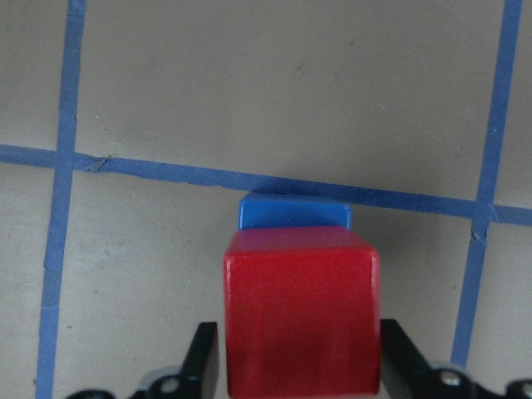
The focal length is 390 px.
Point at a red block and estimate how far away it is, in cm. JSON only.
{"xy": [303, 332], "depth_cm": 12.6}
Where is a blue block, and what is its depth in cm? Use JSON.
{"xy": [263, 211], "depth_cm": 17.1}
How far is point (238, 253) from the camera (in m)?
0.13
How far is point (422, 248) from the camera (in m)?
0.22
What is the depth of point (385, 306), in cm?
22.4
